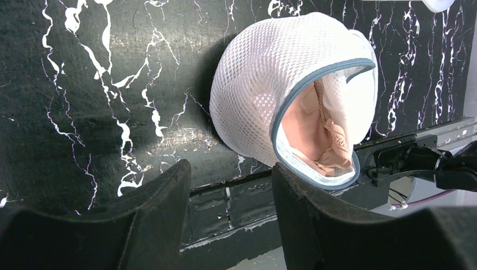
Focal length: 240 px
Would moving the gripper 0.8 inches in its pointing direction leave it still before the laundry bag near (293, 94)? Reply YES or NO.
YES

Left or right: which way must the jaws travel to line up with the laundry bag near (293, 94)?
right

